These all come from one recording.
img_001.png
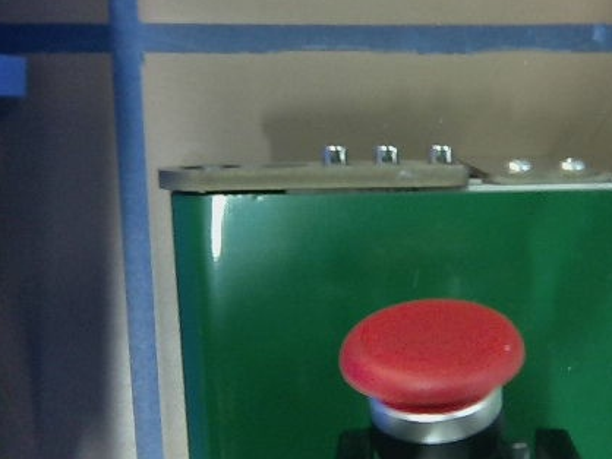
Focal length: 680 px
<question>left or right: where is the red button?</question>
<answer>right</answer>
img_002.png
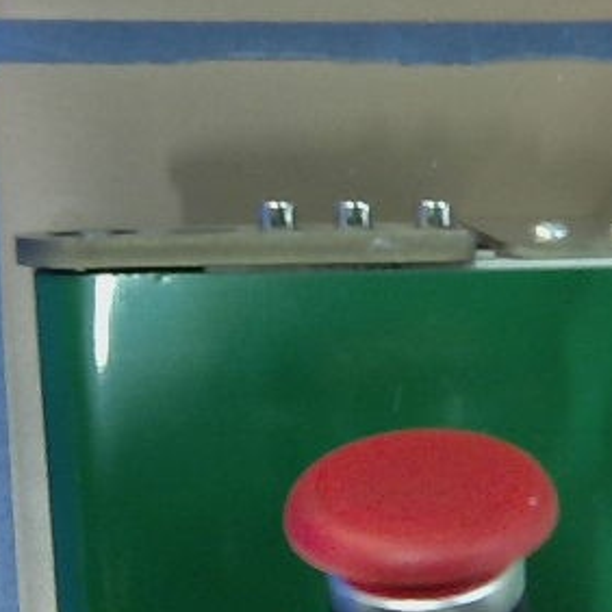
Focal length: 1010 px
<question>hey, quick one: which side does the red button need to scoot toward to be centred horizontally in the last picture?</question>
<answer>left</answer>
